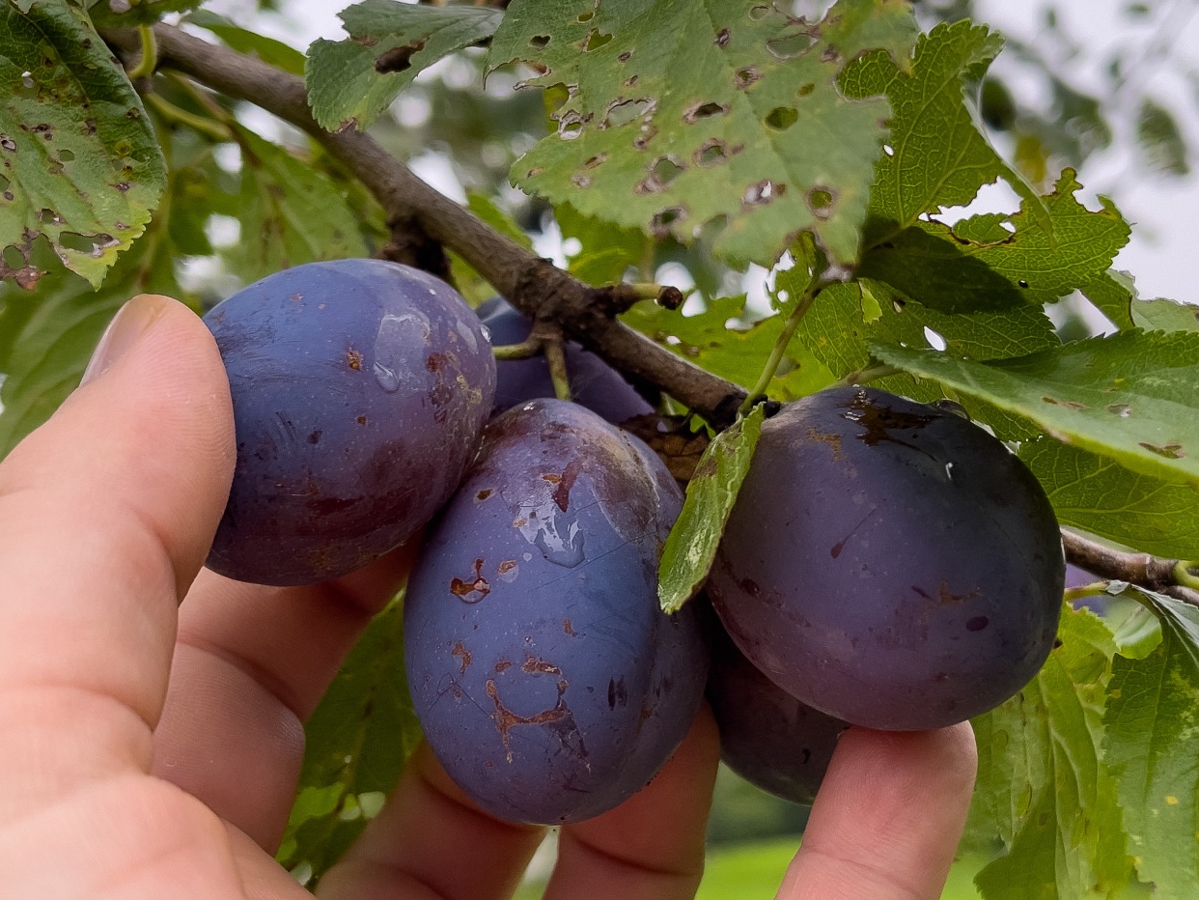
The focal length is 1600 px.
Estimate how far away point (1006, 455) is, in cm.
19.1
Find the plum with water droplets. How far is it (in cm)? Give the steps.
Location: (551, 619)
Edge pixels: (546, 820), (556, 404)
Apparent size = sqrt((556 - 546)**2 + (820 - 404)**2) = 416 px
Physical size ~ 5.1 cm
Depth = focal length * physical size / apparent size = 1600 * 5.1 / 416 = 19.6 cm
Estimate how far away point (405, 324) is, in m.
0.194
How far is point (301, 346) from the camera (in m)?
0.193
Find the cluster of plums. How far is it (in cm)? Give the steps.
Location: (583, 534)
Edge pixels: (240, 438), (1042, 658)
Apparent size = sqrt((1042 - 240)**2 + (658 - 438)**2) = 832 px
Physical size ~ 10.1 cm
Depth = focal length * physical size / apparent size = 1600 * 10.1 / 832 = 19.4 cm
